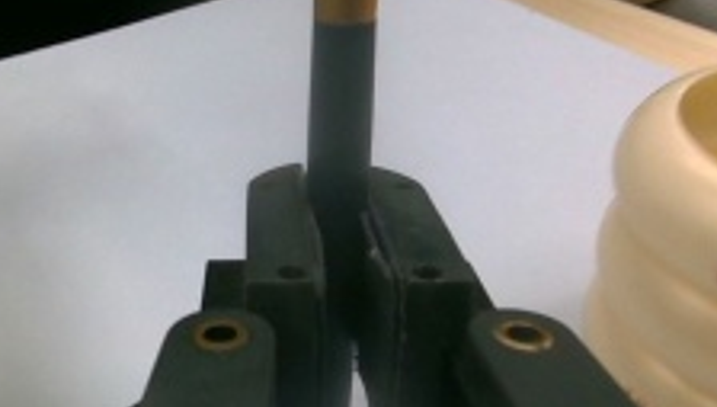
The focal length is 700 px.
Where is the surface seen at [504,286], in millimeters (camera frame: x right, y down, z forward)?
(57, 33, 291)

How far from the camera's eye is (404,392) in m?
0.079

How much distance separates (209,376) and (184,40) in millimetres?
478

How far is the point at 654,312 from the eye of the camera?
0.207m

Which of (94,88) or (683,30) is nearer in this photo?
(94,88)

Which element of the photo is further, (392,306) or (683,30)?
(683,30)

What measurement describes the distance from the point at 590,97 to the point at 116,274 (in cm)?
27.3

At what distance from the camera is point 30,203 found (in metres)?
0.349

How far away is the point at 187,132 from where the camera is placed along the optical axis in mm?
398

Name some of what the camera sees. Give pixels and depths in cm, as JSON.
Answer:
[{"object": "held brush", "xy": [344, 36], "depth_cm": 8.4}]

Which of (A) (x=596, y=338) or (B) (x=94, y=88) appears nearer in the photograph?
(A) (x=596, y=338)

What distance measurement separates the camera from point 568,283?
0.291m

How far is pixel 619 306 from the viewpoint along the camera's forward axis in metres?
0.223

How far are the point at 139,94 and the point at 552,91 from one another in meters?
0.254

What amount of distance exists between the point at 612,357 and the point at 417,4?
1.165 ft

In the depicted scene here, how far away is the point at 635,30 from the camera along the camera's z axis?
517 mm

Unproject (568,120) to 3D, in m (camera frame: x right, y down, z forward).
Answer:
(0.110, -0.045, 0.386)

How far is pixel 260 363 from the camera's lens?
0.065 m
